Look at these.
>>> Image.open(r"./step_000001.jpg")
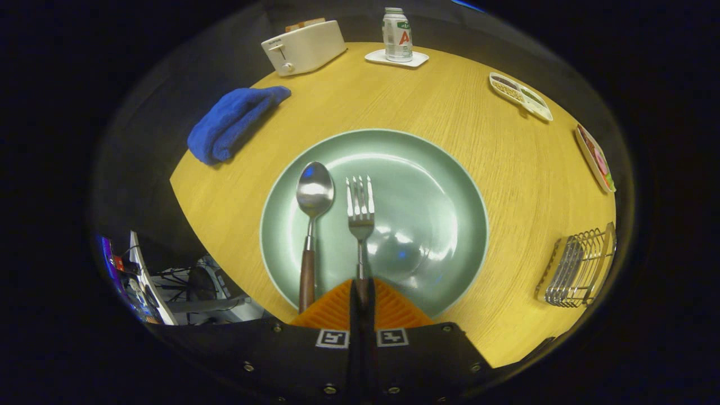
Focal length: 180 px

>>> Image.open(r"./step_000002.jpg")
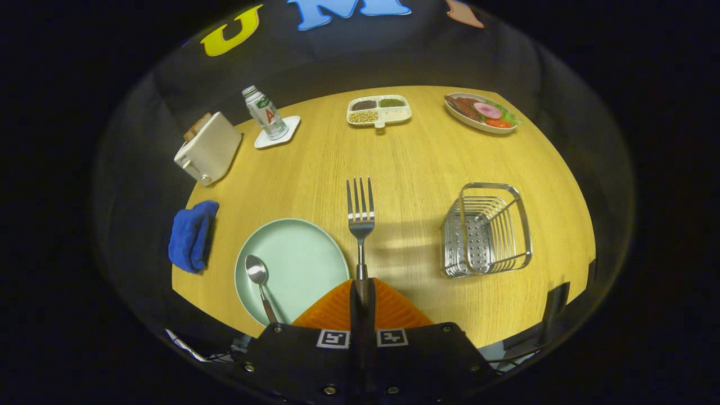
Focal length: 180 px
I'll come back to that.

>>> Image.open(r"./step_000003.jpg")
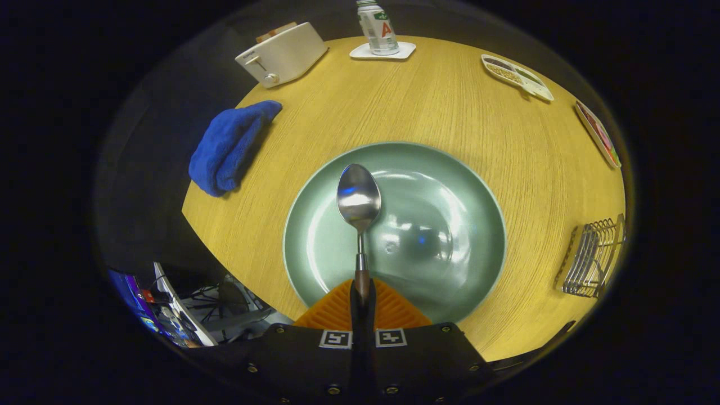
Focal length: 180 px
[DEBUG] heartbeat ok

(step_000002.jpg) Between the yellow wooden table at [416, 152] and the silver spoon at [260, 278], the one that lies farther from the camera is the yellow wooden table.
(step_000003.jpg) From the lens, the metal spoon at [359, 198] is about 15.7 centimetres away.
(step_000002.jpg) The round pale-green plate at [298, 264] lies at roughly 25.3 centimetres from the camera.
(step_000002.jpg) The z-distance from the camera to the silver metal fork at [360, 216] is 16.2 centimetres.
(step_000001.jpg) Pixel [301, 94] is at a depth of 26.4 centimetres.
